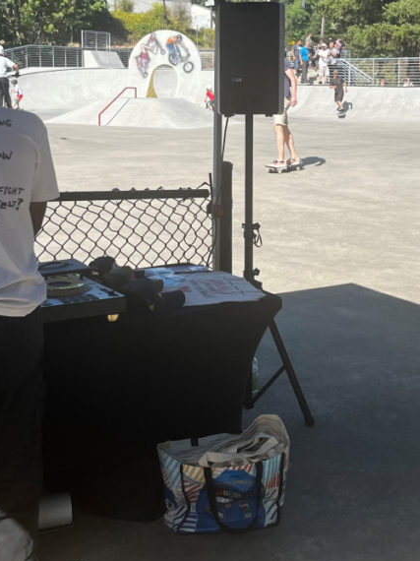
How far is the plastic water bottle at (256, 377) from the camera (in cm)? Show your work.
Endpoints: (255, 356), (256, 393)
True size: about 21.8 cm
Apparent size = sqrt((256 - 255)^2 + (393 - 356)^2) = 37 px
Focal length: about 840 px
Distance = focal length * true size / apparent size = 840 * 21.8 / 37 = 494.9 cm
